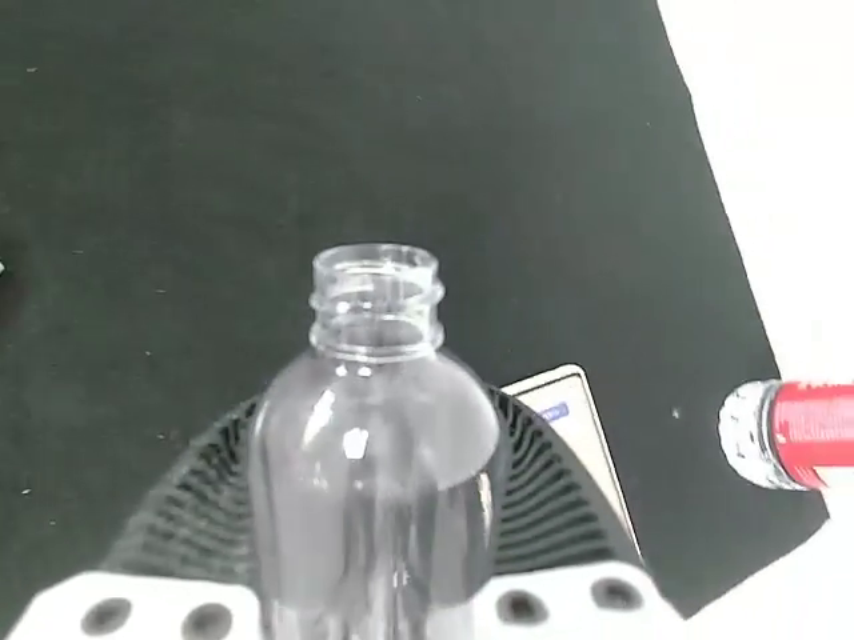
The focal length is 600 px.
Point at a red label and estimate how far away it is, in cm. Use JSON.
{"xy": [817, 435], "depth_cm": 34.0}
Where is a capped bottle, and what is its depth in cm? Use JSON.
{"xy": [749, 435], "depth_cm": 36.3}
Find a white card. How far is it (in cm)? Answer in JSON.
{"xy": [581, 430], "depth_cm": 31.2}
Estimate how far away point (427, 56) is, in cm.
32.5
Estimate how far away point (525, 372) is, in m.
0.309
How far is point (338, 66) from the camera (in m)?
0.302
